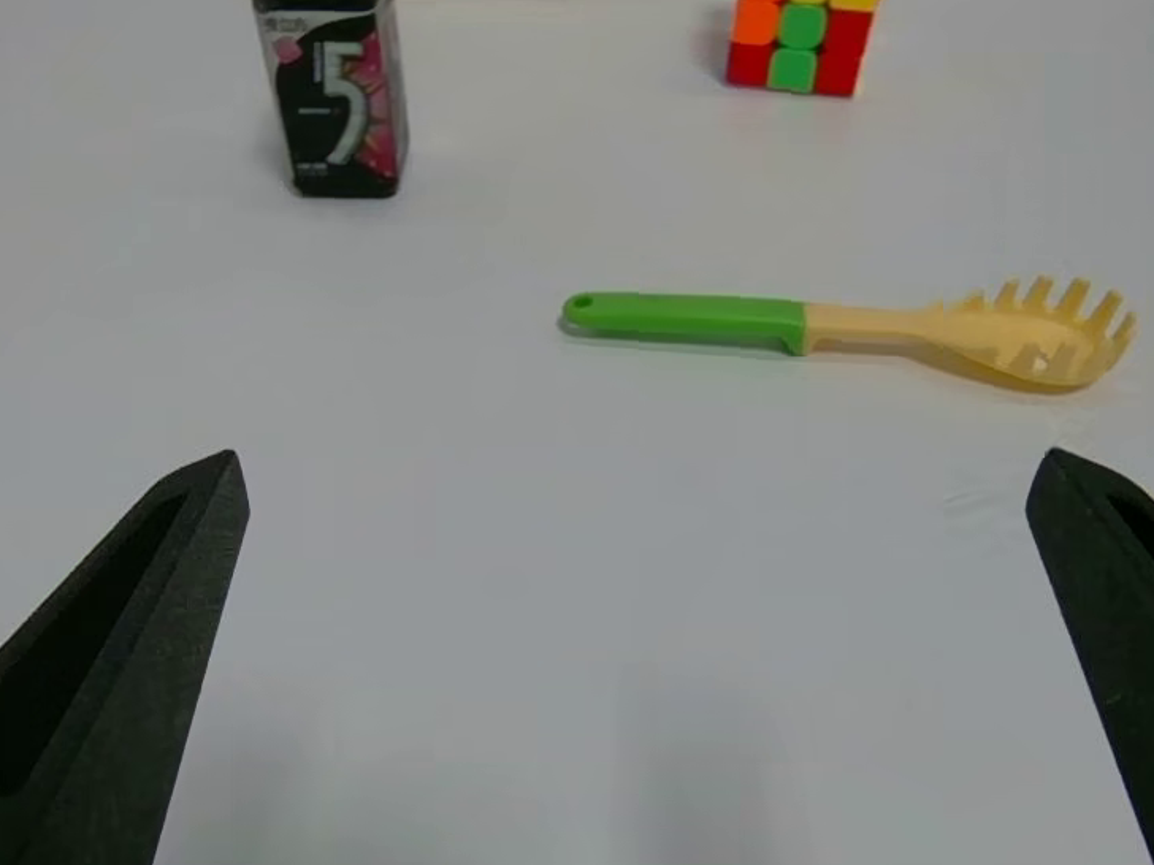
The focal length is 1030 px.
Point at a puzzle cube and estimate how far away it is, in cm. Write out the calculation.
Pixel: (809, 0)
Endpoints: (736, 10), (870, 25)
Size in the image = sqrt((870 - 736)^2 + (25 - 10)^2) = 135 px
Physical size ≈ 5.4 cm
Distance = focal length * physical size / size in the image = 1030 * 5.4 / 135 = 41.2 cm
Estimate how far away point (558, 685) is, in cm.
25.7
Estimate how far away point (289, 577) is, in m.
0.28
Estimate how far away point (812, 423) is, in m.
0.31
